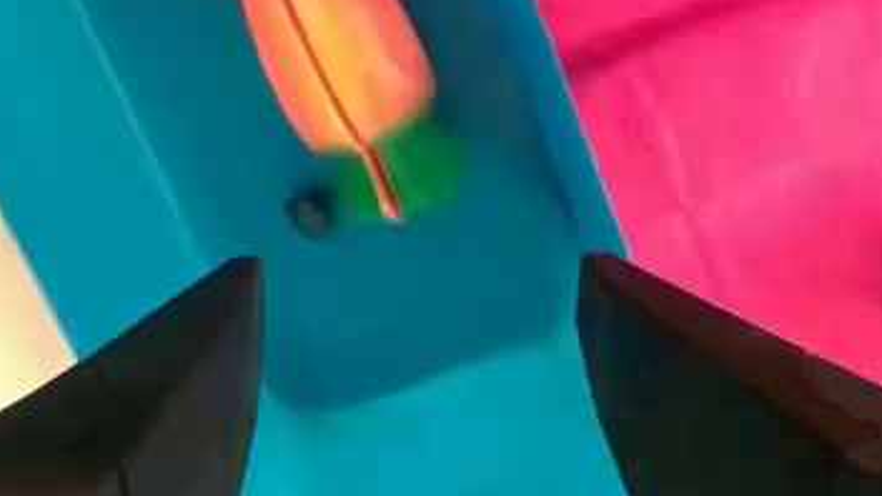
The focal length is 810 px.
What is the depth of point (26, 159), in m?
0.19
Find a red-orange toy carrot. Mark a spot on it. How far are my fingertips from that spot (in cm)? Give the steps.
Where the fingertips would meet: pixel (432, 286), depth ≈ 10.9 cm
Red-orange toy carrot: pixel (329, 41), depth ≈ 19.3 cm
Forward = object depth − fingertip depth = 19.3 − 10.9 = 8.4 cm
Right of the fingertips ≈ -1.6 cm
Down from the fingertips ≈ -4.4 cm
Straight-line distance = √(forward² + right² + down²) = √(8.4² + (-1.6)² + (-4.4)²) = 9.6 cm
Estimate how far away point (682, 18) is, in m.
0.22
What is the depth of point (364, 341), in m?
0.26
